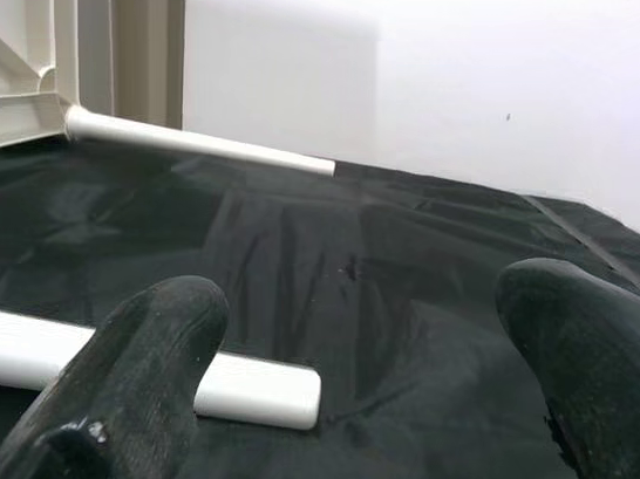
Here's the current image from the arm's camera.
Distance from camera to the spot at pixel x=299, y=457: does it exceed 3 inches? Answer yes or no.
Yes

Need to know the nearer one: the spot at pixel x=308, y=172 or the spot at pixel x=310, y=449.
spot at pixel x=310, y=449

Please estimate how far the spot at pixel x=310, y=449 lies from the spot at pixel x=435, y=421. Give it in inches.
2.7

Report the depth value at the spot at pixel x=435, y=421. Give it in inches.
9.0

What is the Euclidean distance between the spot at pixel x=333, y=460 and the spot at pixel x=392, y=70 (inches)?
25.8

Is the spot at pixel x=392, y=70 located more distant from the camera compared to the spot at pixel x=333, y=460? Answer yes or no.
Yes

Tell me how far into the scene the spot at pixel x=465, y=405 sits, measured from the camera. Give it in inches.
9.5

